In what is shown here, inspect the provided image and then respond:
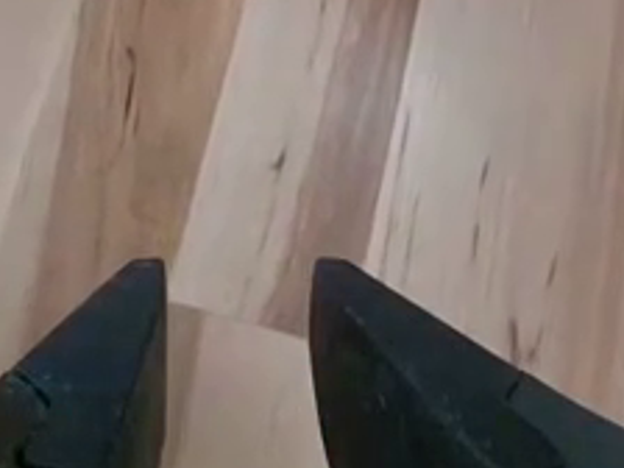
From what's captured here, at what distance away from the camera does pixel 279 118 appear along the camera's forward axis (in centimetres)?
23.0

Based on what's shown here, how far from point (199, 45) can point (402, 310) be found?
6.11 inches

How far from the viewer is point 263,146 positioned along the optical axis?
0.748 ft

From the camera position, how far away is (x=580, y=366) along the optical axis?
222 mm

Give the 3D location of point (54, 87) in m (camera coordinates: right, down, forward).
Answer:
(-0.067, -0.038, 0.228)

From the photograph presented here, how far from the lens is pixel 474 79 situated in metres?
0.235

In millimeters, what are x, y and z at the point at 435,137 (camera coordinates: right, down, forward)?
(30, -24, 232)

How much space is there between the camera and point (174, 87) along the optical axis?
230 millimetres

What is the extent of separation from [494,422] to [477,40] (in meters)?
0.180

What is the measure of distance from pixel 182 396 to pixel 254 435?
19mm

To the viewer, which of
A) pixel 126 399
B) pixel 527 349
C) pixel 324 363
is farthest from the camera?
pixel 527 349

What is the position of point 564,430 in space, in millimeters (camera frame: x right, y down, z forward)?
(18, 14, 71)

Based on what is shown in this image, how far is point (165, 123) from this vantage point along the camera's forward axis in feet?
0.747

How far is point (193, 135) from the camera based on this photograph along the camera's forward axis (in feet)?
0.747

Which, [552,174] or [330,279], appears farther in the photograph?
[552,174]

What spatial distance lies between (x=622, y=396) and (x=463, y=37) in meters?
0.094

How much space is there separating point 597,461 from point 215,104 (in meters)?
0.176

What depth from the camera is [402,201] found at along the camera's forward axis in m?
0.228

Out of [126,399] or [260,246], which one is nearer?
[126,399]

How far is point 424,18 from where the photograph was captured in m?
0.238

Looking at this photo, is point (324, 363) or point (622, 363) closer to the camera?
point (324, 363)

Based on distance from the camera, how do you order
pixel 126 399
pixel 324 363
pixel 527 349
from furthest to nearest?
1. pixel 527 349
2. pixel 324 363
3. pixel 126 399
